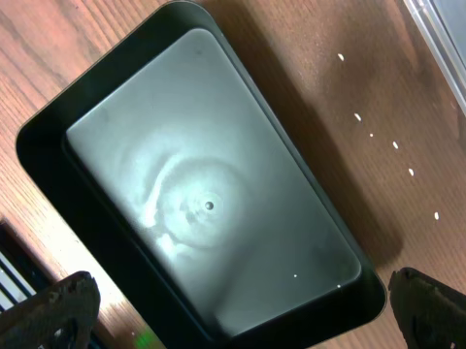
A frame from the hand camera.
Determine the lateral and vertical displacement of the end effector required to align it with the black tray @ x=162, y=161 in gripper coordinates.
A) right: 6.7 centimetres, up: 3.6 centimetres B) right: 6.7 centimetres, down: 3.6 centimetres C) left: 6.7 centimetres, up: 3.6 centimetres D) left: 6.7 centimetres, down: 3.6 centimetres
D
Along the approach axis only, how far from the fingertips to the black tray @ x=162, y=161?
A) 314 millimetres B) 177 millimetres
B
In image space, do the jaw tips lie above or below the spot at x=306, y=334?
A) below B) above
B
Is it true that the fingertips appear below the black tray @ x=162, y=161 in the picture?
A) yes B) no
A
